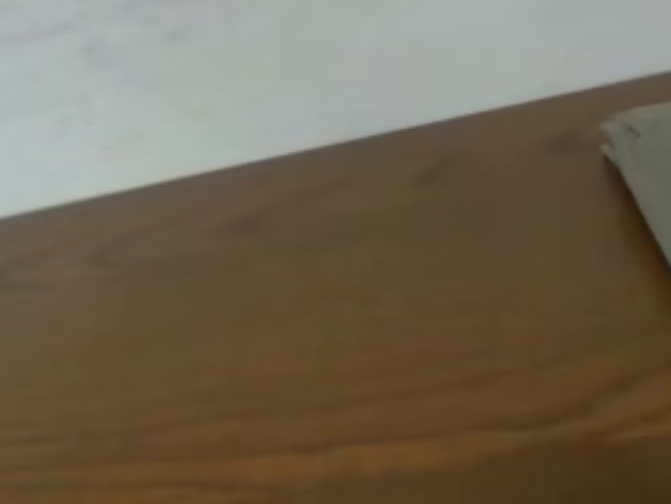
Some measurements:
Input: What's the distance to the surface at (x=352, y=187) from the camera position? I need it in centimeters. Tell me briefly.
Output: The surface at (x=352, y=187) sits 53.6 centimeters from the camera.
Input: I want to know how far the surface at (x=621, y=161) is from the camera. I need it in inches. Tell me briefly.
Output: In this image, the depth of the surface at (x=621, y=161) is roughly 17.4 inches.
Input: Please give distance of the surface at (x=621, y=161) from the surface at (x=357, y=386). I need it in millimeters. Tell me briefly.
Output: The 3D distance between the surface at (x=621, y=161) and the surface at (x=357, y=386) comes to 204 millimeters.
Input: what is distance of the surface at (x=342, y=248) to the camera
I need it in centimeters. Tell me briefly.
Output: The surface at (x=342, y=248) sits 47.5 centimeters from the camera.
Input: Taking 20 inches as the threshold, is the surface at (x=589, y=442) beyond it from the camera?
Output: no
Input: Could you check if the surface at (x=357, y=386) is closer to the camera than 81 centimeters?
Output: yes
